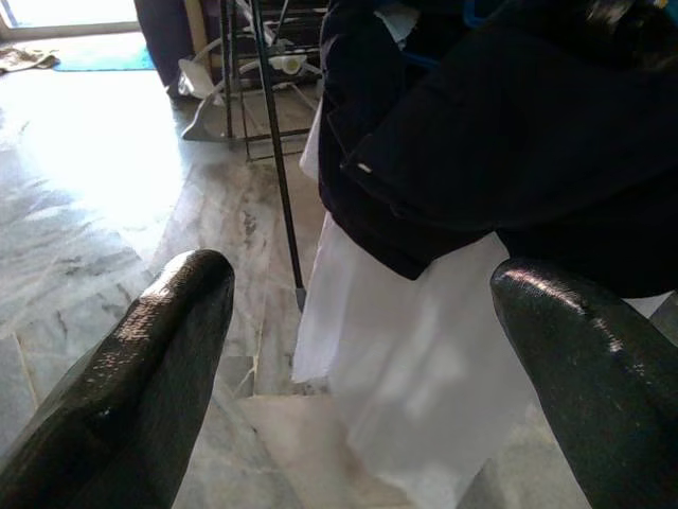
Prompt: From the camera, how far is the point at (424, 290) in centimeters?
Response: 51.5 cm or so.

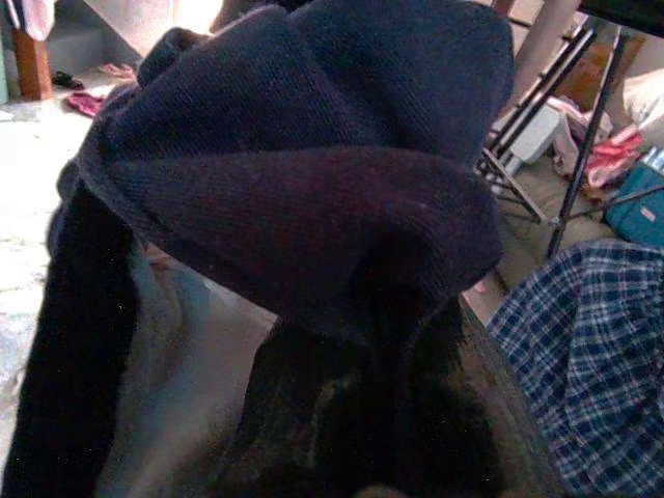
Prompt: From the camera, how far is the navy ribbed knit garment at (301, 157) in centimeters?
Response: 5.9 cm or so.

